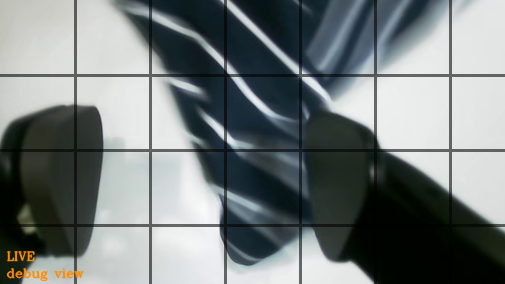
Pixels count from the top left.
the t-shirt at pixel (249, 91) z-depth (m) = 0.218
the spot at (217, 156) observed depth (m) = 0.224
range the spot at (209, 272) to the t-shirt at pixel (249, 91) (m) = 0.131
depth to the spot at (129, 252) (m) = 0.224
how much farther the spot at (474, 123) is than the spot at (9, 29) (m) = 0.095
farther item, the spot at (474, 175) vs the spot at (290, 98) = spot at (474, 175)
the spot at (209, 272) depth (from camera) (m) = 0.244
